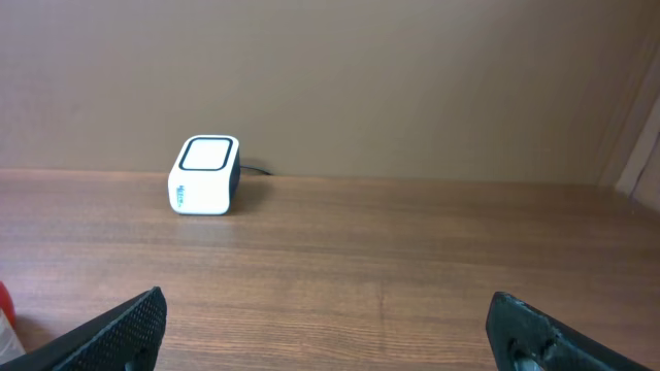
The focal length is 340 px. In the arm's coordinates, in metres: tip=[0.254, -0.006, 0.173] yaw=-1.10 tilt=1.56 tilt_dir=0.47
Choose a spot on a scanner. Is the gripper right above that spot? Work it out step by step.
Scanner: pixel (204, 176)
Where the gripper would land: below the picture
Offset right in the picture ≈ -0.178 m
Offset up in the picture ≈ 0.370 m
Picture right, in the arm's axes = (cos(yaw), sin(yaw)) = (cos(-1.10), sin(-1.10)) = (0.454, -0.891)
Picture up, in the arm's axes = (-sin(yaw), cos(yaw)) = (0.891, 0.454)
Move = offset right × picture right + offset up × picture up = -0.178 × (0.454, -0.891) + 0.370 × (0.891, 0.454) = (0.249, 0.327) m
New position = tip + move = (0.254, -0.006) + (0.249, 0.327) = (0.503, 0.321) m
Length of the move = √(0.249² + 0.327²) = 0.411 m
Lined up (within 0.02 m)? 0.411 ≥ 0.02, so no
